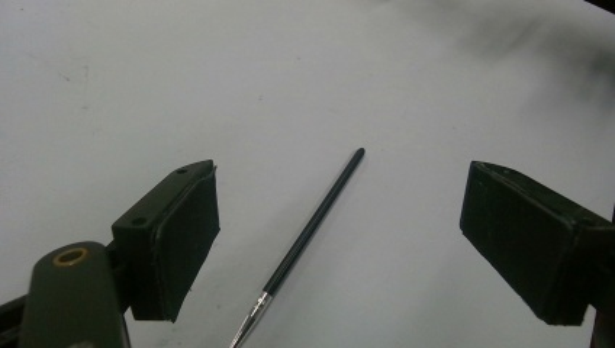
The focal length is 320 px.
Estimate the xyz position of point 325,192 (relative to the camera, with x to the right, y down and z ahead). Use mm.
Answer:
(11, 11, 196)

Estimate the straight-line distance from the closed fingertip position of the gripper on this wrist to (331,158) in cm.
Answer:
10.2

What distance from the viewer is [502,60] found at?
1.057ft

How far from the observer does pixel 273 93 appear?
0.24 metres

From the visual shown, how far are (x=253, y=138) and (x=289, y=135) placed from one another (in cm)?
2.5

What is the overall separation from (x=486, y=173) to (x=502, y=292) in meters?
0.13

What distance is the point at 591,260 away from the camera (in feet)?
0.22

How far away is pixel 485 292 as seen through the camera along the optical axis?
177 millimetres

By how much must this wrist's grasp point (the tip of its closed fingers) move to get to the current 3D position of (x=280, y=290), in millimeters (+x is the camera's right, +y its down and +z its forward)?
(-23, 57, 46)

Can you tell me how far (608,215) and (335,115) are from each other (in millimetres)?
210

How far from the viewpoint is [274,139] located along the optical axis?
0.21 m

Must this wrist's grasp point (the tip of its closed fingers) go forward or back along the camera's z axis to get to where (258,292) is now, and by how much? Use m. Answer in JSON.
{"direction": "forward", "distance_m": 0.044}

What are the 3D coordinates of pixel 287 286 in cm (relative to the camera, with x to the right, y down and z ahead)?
(-1.0, 5.7, 16.0)

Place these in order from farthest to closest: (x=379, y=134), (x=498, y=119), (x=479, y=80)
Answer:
(x=479, y=80)
(x=498, y=119)
(x=379, y=134)

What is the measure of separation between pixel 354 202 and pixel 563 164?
7.24 inches

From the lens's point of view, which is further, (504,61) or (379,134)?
(504,61)

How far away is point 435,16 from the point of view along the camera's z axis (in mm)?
350

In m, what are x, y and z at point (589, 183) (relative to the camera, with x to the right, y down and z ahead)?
(0.218, 0.007, 0.241)

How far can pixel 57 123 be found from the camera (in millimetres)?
191

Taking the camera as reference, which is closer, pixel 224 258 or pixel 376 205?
pixel 224 258

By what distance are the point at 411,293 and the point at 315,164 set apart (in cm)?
9.5

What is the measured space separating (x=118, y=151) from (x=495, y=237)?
0.643 feet

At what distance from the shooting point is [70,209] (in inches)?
6.41

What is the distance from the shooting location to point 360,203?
19.6 centimetres

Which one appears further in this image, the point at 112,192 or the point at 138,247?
the point at 112,192

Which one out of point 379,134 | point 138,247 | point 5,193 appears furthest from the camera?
point 379,134

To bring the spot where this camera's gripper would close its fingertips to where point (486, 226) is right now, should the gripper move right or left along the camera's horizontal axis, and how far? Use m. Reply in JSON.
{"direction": "right", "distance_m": 0.042}
